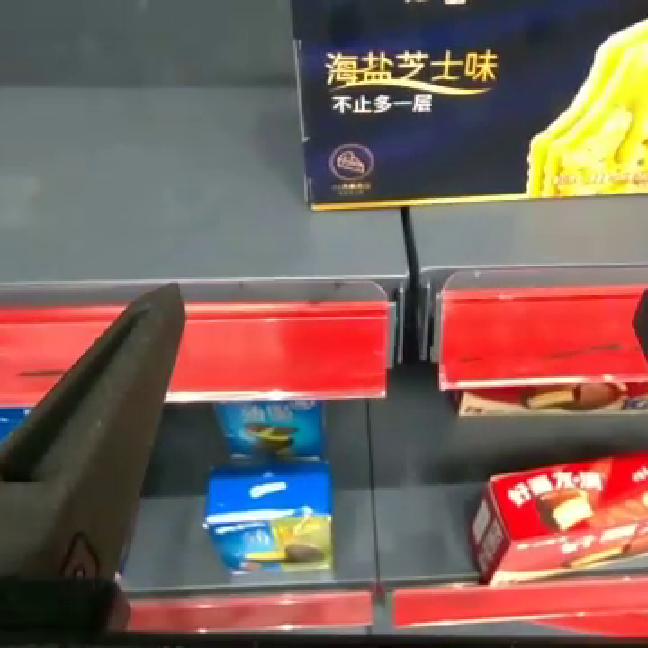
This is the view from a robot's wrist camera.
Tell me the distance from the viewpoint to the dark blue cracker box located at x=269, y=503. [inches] Approximately 17.9 in
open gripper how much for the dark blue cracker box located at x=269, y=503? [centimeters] Approximately 9.5 cm
